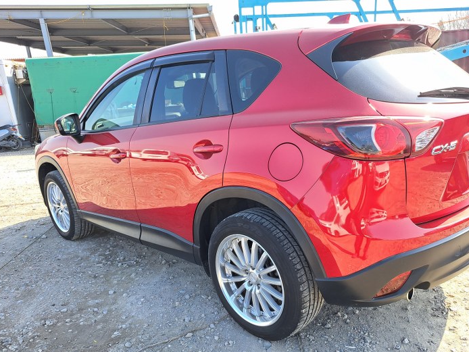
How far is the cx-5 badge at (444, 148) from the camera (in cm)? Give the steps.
Endpoints: (431, 152), (457, 144)
Physical span ≈ 11.8 cm
Apparent span = √((457 − 431)² + (152 − 144)²) = 27 px
Focal length ≈ 370 px
Distance from the camera = focal length × physical span ÷ apparent span = 370 × 11.8 ÷ 27 = 161.7 cm
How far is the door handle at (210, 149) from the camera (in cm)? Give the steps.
Endpoints: (192, 149), (223, 148)
Physical span ≈ 16.2 cm
Apparent span = √((223 − 192)² + (149 − 148)²) = 31 px
Distance from the camera = focal length × physical span ÷ apparent span = 370 × 16.2 ÷ 31 = 193.4 cm
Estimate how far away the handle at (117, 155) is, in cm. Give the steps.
Endpoints: (109, 156), (127, 156)
Physical span ≈ 12.9 cm
Apparent span = 127 − 109 = 18 px
Distance from the camera = focal length × physical span ÷ apparent span = 370 × 12.9 ÷ 18 = 265.2 cm
